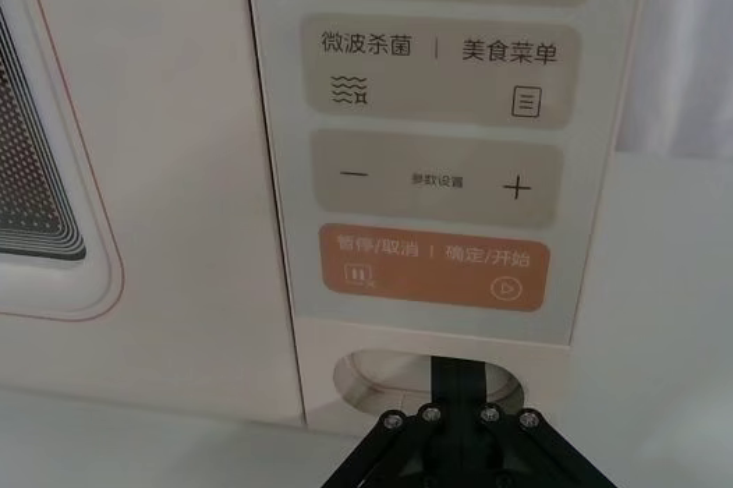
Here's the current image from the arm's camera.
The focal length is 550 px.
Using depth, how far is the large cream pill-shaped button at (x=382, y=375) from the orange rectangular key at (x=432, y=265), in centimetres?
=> 5.1 centimetres or so.
